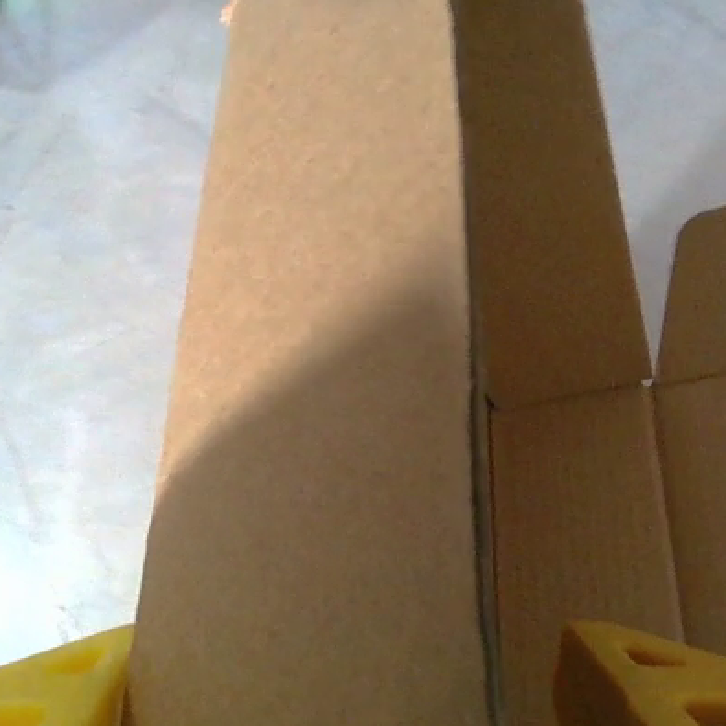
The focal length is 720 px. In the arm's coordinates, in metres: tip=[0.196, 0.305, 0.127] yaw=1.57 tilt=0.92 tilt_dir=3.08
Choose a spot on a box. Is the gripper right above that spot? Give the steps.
Box: pixel (429, 462)
Where the gripper would land: (365, 668)
Error right in the image ≈ 0.004 m
Error up in the image ≈ 0.015 m
Image right, in the arm's axes = (cos(yaw), sin(yaw)) = (cos(1.57), sin(1.57)) = (0.001, 1.000)
Image up, in the arm's axes = (-sin(yaw), cos(yaw)) = (-1.000, 0.001)
Move = error right · image right + error up · image up = 0.004 · (0.001, 1.000) + 0.015 · (-1.000, 0.001) = (-0.015, 0.004) m
Goal = tip + move = (0.196, 0.305) + (-0.015, 0.004) = (0.181, 0.309) m
Length of the move = √((-0.015)² + 0.004²) = 0.016 m
Lined up (within 0.02 m)? 0.016 < 0.02, so yes
